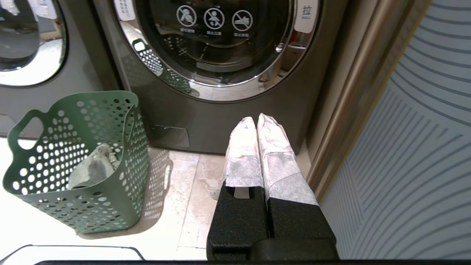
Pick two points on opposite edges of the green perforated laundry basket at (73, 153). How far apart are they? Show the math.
Actual size ≈ 43.8 cm
Endpoints: (69, 95), (80, 232)
Size in pixels = √((80 − 69)² + (232 − 95)²) = 137 px
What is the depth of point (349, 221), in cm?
42.1
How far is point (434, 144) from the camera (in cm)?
25.2
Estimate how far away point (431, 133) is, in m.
0.255
